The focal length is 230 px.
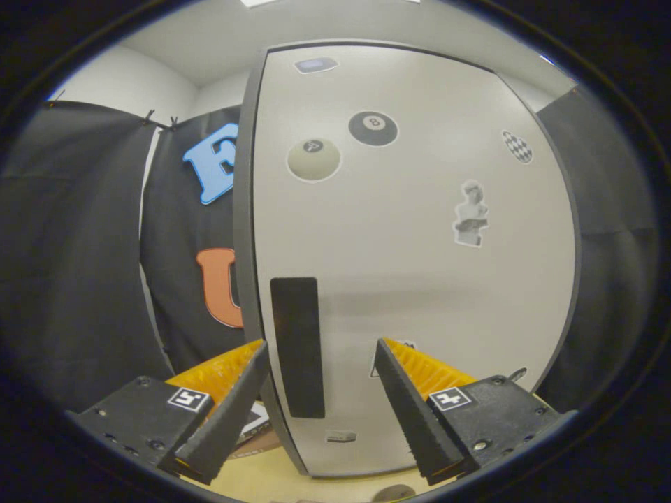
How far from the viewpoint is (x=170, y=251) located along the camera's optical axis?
656 mm

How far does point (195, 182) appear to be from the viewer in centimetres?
68.8

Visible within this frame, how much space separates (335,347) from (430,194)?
0.551 feet

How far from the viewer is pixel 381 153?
17.6 cm

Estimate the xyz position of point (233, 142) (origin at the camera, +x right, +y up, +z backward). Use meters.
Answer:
(-0.380, 0.480, -0.698)

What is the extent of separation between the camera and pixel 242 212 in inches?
6.97

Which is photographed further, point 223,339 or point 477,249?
point 223,339

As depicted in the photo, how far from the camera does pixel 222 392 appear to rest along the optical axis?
7.1 centimetres

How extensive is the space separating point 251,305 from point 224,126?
93.7 centimetres

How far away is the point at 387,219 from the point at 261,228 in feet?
0.34

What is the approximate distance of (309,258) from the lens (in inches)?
6.91

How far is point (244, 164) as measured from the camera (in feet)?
0.58

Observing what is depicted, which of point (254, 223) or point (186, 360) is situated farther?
point (186, 360)

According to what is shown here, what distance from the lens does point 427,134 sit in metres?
0.17

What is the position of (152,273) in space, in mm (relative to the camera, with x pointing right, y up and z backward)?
(-696, -95, -643)

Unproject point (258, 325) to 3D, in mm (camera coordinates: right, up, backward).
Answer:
(-63, -71, -171)

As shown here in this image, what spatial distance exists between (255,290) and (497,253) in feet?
0.73

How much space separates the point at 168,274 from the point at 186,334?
0.872ft

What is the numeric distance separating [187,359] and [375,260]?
89.7cm

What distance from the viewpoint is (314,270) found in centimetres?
17.5

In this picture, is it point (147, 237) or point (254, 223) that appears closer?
point (254, 223)
